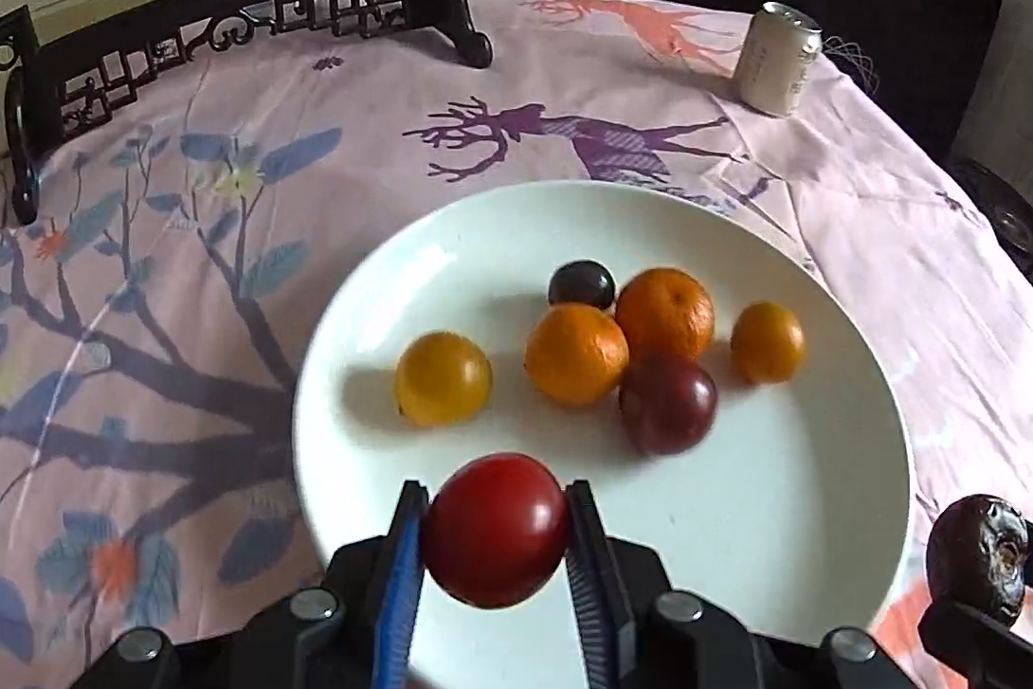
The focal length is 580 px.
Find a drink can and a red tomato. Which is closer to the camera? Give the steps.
Drink can: at (785, 43), depth ≈ 38.2 cm
Red tomato: at (495, 526), depth ≈ 10.6 cm
Comparison: 10.6 < 38.2
Closer: red tomato
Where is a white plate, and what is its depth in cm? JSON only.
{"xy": [785, 517], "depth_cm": 21.6}
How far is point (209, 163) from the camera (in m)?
0.334
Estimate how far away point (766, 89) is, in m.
0.419
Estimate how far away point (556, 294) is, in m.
0.254
